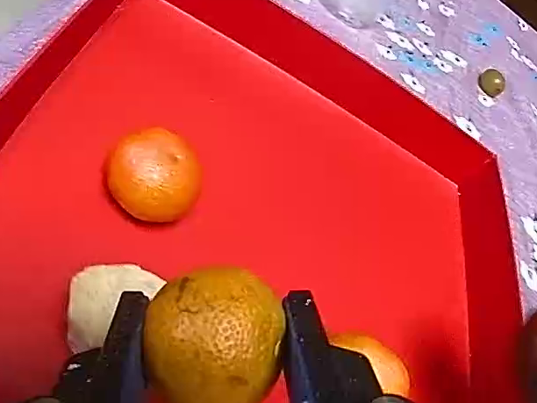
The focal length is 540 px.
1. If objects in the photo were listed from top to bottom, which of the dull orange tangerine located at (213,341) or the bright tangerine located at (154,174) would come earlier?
The bright tangerine
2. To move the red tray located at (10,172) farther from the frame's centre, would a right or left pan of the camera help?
Right
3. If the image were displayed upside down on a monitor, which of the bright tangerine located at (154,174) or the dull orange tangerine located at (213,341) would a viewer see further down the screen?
The bright tangerine
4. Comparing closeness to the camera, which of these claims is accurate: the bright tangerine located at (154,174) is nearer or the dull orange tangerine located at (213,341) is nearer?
The dull orange tangerine is nearer
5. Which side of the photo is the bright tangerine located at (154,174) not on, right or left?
Right
